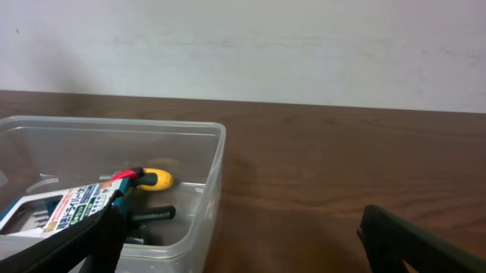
Looking down from my wrist, is the container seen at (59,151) off to my left?
yes
What's the forward offset of the container from the fingertips along the tool axis? Measure in cm.
23.9 centimeters
